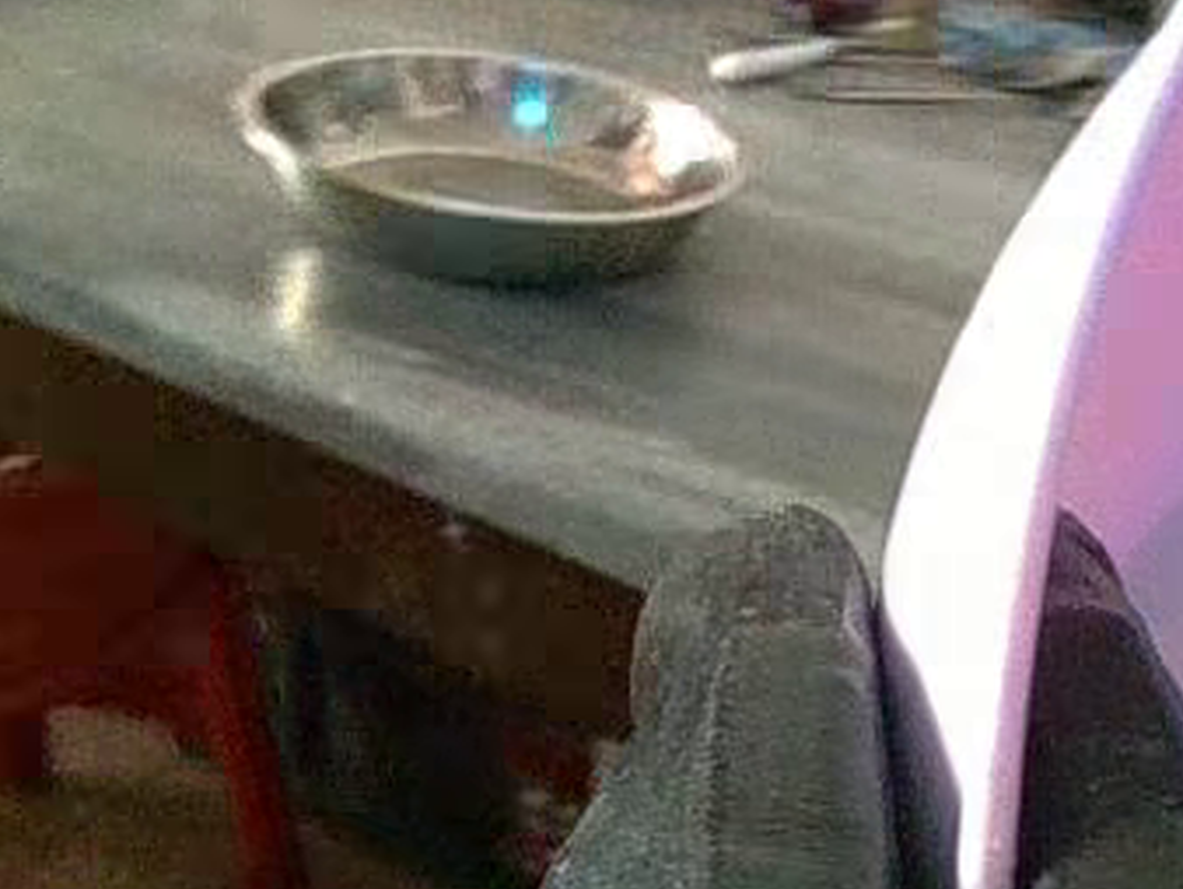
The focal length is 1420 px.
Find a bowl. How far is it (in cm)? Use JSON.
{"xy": [470, 166], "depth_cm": 43.0}
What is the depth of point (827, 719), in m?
0.07
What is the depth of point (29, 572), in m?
0.69
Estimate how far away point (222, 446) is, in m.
0.35
